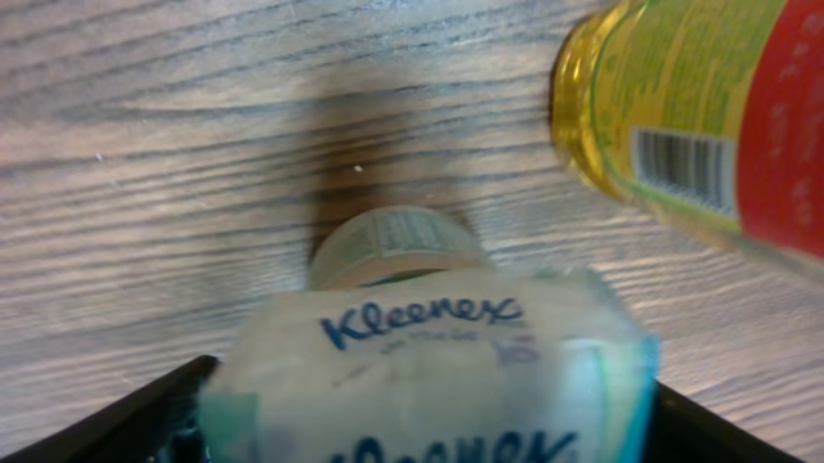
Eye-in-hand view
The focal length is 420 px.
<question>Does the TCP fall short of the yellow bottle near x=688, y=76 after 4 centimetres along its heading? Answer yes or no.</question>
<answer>No</answer>
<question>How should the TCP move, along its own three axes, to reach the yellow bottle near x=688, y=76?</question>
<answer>Right: 57 millimetres, up: 64 millimetres, forward: 20 millimetres</answer>
